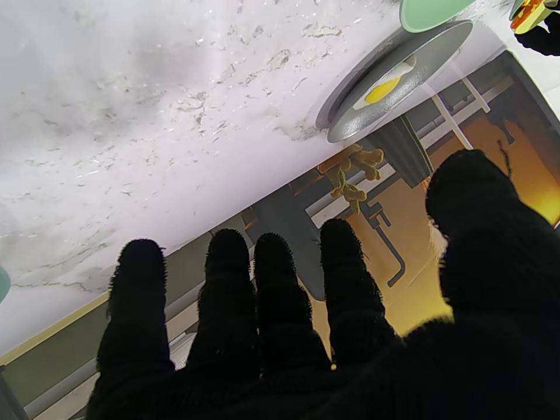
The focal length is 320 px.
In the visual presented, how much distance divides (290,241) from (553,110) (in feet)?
3.510

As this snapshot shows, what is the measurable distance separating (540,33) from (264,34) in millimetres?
475

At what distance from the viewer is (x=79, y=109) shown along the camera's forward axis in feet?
0.408

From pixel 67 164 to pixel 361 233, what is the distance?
561 millimetres

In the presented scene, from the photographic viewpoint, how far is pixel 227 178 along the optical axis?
0.329 metres

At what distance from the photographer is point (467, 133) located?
0.834 metres

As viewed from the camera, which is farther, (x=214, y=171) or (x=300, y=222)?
(x=300, y=222)

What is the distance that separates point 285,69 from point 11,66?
0.145m

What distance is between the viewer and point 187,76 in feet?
0.489

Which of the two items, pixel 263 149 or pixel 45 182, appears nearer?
pixel 45 182

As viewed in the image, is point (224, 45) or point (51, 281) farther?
point (51, 281)

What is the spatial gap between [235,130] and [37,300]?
0.781ft

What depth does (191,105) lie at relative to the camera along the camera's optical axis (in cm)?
17.1

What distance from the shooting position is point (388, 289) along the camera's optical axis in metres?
0.640

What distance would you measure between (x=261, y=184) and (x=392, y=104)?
8.00 inches

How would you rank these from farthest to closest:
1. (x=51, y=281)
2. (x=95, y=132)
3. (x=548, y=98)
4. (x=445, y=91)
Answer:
1. (x=548, y=98)
2. (x=445, y=91)
3. (x=51, y=281)
4. (x=95, y=132)

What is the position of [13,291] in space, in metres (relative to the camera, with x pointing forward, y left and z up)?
(0.238, 0.199, -0.061)

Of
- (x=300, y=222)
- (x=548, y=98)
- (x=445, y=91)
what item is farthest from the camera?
(x=548, y=98)

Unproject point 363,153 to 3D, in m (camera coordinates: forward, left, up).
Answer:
(0.676, -0.177, 0.121)

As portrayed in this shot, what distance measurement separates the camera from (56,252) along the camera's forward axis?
22.5 centimetres

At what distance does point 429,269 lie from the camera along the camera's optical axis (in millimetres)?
692

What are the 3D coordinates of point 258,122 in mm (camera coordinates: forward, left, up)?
(250, 16, 68)

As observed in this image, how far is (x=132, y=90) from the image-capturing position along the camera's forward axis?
13.5 centimetres
